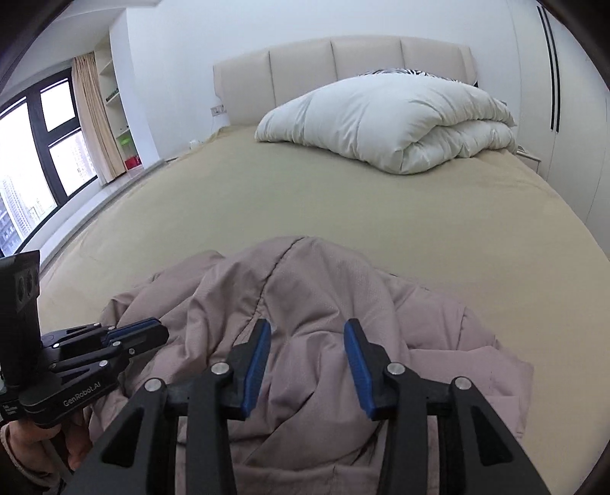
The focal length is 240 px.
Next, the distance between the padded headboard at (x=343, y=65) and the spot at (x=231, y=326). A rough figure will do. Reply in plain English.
Looks like 162 cm.

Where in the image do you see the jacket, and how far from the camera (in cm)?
(x=324, y=282), 18 cm

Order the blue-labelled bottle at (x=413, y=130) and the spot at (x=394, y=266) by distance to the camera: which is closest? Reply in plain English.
No blue-labelled bottle in view, so I can't say.

